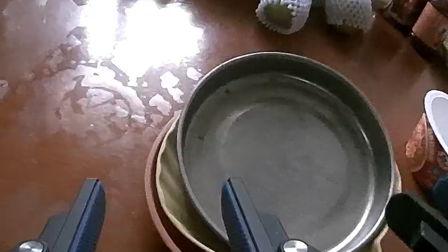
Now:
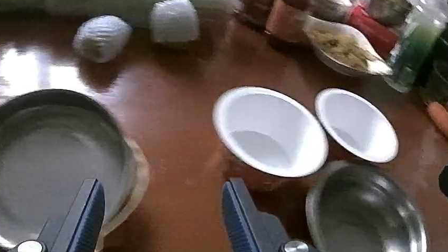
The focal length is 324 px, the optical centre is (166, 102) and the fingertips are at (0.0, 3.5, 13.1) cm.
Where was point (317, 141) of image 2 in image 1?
out of view
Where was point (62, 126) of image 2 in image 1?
[297, 103]
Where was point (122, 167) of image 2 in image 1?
[365, 166]
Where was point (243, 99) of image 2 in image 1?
[437, 101]
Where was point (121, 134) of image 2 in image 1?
[380, 130]
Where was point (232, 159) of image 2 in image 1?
[435, 160]
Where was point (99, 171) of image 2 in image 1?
[340, 165]
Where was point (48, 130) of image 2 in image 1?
[281, 105]
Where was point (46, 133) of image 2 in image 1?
[279, 109]
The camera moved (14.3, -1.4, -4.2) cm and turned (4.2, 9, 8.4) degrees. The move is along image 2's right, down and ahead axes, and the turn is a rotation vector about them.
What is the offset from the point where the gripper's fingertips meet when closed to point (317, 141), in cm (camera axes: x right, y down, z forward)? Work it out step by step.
Match in image 1: out of view, so can't triangulate
Depth by eye ~ 28.0 cm
Right of the camera ~ 14.2 cm
Down from the camera ~ 3.7 cm
Offset = (right, down, depth) - fingertips = (14.2, 3.7, 28.0) - (0.0, 3.5, 13.1) = (14.2, 0.2, 14.9) cm
Between the fingers? no
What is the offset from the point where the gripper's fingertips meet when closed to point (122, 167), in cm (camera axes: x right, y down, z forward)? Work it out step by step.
Match in image 1: (365, 166)
Lens distortion: too large to triangulate
Depth by eye ~ 23.0 cm
Right of the camera = (x - centre x) * depth / focal length = (122 - 166) * 23.0 / 324 = -3.1 cm
Down from the camera = (y - centre y) * depth / focal length = (167 - 102) * 23.0 / 324 = 4.6 cm
Offset = (right, down, depth) - fingertips = (-3.1, 4.6, 23.0) - (0.0, 3.5, 13.1) = (-3.1, 1.1, 9.9) cm
Between the fingers? no
